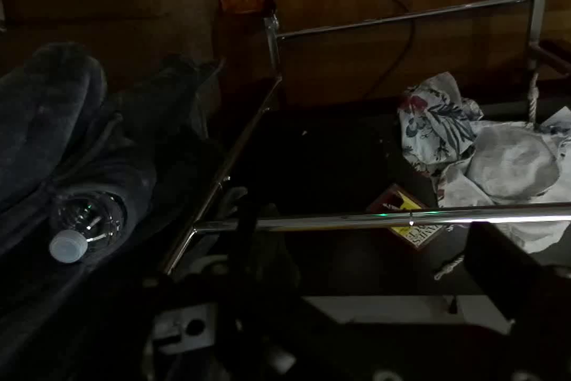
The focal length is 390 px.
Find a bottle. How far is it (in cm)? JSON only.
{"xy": [87, 220], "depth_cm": 37.0}
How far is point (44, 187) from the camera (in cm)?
36.3
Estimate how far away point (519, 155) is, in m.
0.787
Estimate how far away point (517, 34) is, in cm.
110.1
